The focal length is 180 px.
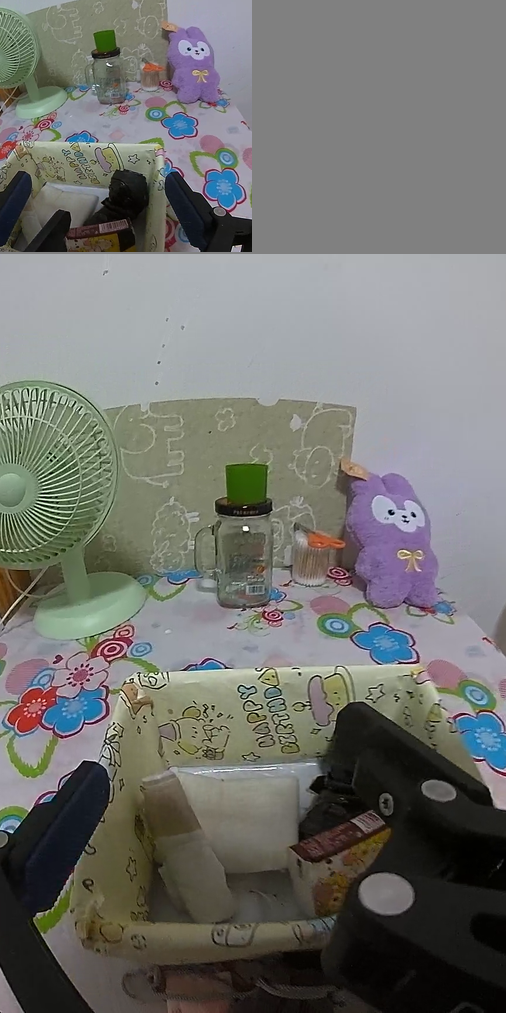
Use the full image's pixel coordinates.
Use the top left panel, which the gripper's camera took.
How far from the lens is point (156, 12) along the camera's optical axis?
1.477 ft

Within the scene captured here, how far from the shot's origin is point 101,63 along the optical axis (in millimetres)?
410

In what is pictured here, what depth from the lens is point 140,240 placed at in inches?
7.77

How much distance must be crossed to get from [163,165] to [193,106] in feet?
1.005

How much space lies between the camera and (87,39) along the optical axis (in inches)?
19.98

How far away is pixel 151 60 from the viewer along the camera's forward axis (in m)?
0.543

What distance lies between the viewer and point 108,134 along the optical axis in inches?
15.13

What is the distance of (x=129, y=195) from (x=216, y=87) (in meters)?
0.379

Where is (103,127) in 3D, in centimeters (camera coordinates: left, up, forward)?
(5.0, -0.4, 40.5)

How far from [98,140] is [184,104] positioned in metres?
0.240

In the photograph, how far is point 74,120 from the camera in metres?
0.435

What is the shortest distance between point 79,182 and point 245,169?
11.47 inches

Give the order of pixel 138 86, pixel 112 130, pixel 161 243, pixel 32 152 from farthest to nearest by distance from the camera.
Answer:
pixel 138 86
pixel 112 130
pixel 32 152
pixel 161 243

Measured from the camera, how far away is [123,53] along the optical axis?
0.533m

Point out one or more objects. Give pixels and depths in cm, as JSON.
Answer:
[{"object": "barcode", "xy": [113, 225], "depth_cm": 17.1}]

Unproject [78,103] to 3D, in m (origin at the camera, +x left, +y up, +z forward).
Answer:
(0.133, 0.063, 0.500)

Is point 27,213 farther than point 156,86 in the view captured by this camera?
No

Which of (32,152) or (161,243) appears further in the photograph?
(32,152)
